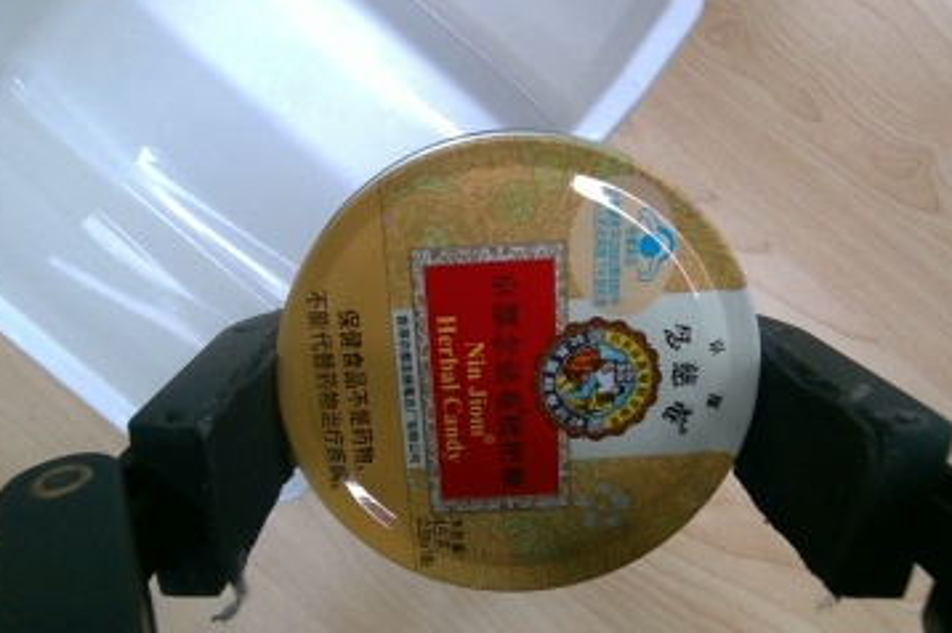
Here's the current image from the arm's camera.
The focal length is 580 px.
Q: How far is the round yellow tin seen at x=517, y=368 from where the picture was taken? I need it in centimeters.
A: Maybe 7.9 cm.
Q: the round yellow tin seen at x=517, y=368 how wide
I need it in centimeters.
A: Probably around 6.6 cm.
